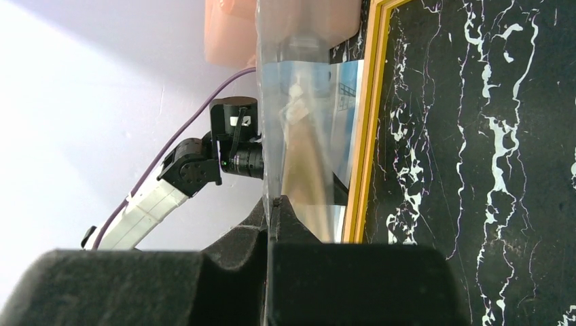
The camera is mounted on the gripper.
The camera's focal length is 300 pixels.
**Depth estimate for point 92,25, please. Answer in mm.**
742 mm

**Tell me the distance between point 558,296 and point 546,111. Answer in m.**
0.13 m

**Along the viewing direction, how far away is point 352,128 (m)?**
0.46 m

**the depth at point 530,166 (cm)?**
22 cm

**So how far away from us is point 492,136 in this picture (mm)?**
247 mm

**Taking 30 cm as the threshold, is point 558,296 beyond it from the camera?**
No

